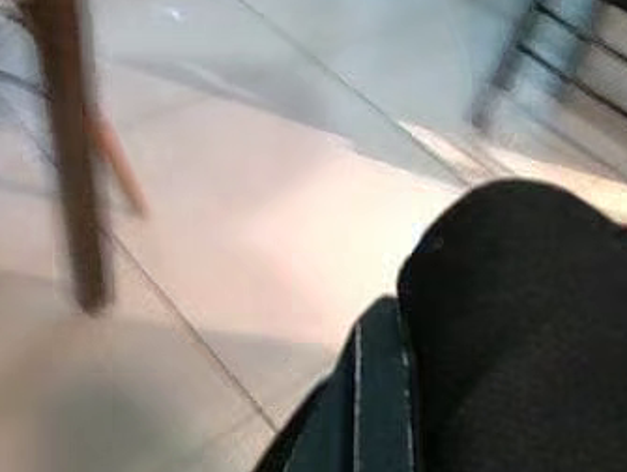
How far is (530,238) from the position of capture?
9.9 centimetres

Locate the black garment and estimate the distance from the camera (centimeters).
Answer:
(596,431), 7.5 centimeters

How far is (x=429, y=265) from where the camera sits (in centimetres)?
10.8

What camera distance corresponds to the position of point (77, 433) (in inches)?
36.75

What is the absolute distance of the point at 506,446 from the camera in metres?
0.075

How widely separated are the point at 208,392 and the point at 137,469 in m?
0.125

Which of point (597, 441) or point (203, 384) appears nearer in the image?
point (597, 441)

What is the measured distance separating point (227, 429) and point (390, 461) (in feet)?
2.953

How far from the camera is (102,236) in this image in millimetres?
951

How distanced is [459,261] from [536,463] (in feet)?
0.113

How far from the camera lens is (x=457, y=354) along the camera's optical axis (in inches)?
3.47

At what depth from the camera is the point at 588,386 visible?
0.079 m

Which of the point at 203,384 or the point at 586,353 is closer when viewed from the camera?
the point at 586,353

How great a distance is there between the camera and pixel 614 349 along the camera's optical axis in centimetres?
8.3

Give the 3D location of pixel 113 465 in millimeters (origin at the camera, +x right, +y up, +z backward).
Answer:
(-234, -267, -913)

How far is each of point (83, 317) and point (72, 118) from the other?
0.318 m

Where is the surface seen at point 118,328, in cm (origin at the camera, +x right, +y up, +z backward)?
(-25.8, -12.2, -103.3)
